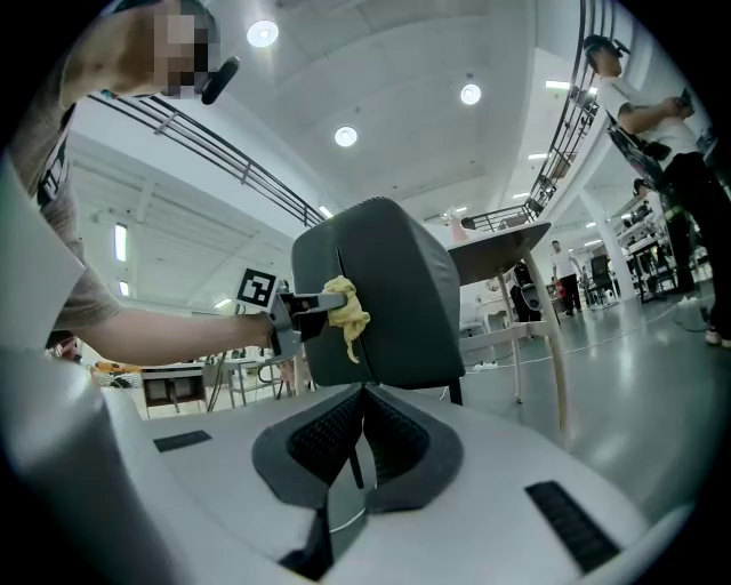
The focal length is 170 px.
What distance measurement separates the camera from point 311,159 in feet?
12.936

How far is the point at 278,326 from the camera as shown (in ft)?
0.833

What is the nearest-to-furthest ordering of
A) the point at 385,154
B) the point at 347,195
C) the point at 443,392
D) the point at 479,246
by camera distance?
the point at 479,246, the point at 443,392, the point at 385,154, the point at 347,195

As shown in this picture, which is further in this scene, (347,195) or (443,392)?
(347,195)

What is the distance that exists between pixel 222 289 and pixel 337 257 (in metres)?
5.870

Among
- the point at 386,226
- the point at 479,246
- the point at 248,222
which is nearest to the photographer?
the point at 386,226

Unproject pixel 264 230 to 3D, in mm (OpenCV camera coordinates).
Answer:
(-1576, -1046, 2394)

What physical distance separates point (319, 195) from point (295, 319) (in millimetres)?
5545

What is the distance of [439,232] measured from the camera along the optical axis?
12.184 feet

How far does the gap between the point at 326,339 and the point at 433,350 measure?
0.784ft

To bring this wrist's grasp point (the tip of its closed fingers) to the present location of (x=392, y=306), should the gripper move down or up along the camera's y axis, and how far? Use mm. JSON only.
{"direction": "up", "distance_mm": 34}

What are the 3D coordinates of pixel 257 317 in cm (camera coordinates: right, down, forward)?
(-18.0, 3.4, 26.3)

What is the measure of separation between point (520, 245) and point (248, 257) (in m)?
4.223

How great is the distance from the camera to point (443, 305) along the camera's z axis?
12.03 inches

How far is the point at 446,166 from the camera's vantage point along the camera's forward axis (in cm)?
501.2

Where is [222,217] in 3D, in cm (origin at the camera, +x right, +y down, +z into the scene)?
(-225.5, -125.3, 213.2)

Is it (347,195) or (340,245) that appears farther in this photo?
(347,195)

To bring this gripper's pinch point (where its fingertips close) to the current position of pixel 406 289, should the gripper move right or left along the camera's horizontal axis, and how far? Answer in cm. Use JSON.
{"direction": "right", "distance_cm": 8.5}

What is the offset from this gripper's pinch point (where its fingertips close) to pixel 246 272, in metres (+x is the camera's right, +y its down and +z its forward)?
(-0.177, -0.091, 0.130)

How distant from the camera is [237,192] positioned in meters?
1.842

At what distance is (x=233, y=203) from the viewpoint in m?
1.794

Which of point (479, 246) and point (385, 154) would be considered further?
point (385, 154)

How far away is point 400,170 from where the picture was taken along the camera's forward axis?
17.053ft

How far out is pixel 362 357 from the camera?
1.182 feet

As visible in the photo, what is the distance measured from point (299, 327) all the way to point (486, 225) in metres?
6.692

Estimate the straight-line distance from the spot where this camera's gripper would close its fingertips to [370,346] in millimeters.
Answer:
252

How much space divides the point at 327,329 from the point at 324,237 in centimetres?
21.6
